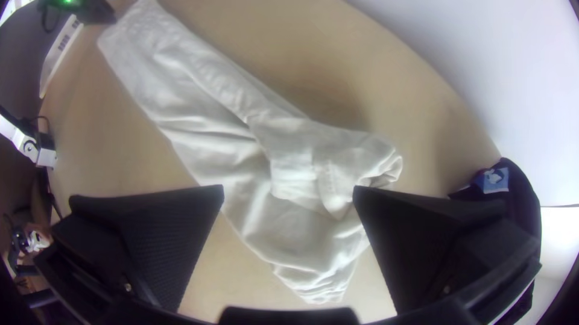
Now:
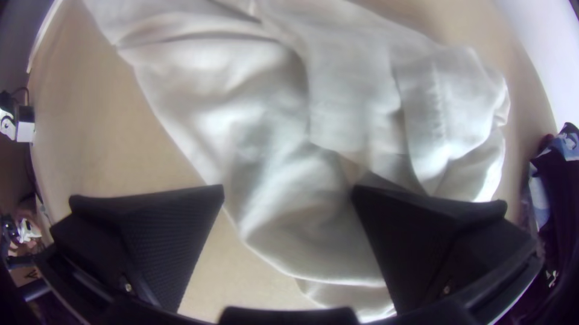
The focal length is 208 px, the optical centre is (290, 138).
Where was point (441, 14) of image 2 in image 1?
[371, 99]
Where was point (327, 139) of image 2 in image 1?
[281, 193]
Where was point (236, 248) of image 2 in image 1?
[237, 249]
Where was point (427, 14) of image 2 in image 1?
[359, 103]
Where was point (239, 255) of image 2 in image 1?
[239, 253]
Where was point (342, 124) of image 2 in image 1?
[287, 187]
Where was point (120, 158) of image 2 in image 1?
hidden
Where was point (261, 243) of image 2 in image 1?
[252, 242]
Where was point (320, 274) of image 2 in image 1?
[281, 258]
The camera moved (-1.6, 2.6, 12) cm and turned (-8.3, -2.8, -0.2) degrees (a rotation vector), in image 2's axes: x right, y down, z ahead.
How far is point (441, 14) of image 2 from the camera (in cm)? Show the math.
Same point in image 1: (371, 99)
Lens distortion: too large to triangulate
Depth ~ 12.5 cm
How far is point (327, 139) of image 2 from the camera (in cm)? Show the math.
Same point in image 1: (281, 193)
Lens distortion: small
Without the rotation = (281, 193) rotated by (8.3, 2.8, 0.2) degrees = (291, 162)
Shift in x = 291 - 327 = -36 px
Pixels from centre = 291 - 290 = 1 px
Depth = (focal length * move right - pixels from centre * move ahead) / shift = (208 * (-1.6) - 1 * 12) / (-36) = (-332.8 - 12) / (-36) = -344.8 / (-36) = 9.6 cm
